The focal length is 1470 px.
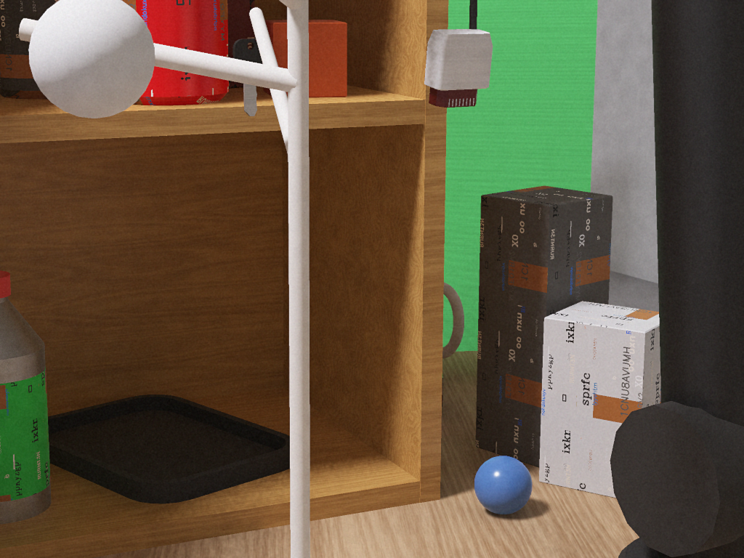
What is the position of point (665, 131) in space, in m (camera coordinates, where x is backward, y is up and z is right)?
(-0.796, 0.080, 0.159)

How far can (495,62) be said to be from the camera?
1543mm

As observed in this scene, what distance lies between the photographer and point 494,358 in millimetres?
1121

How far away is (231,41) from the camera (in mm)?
1039

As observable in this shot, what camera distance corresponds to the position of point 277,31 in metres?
0.965

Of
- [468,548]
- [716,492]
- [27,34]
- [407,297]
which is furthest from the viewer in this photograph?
[407,297]

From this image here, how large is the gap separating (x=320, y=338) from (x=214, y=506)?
0.227m

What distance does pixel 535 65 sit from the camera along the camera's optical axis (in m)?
1.547

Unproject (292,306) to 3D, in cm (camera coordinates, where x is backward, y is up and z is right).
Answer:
(-66.5, -1.3, -3.6)

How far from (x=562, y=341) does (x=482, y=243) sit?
0.113 meters

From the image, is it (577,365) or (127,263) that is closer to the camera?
(577,365)

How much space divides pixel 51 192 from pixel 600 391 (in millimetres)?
443

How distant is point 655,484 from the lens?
813 mm

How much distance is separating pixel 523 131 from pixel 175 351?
528 mm

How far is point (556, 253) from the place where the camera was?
1.073m

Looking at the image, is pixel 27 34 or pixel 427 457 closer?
pixel 27 34

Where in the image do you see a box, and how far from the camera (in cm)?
(524,287), 108.8 cm

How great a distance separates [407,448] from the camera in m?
1.040
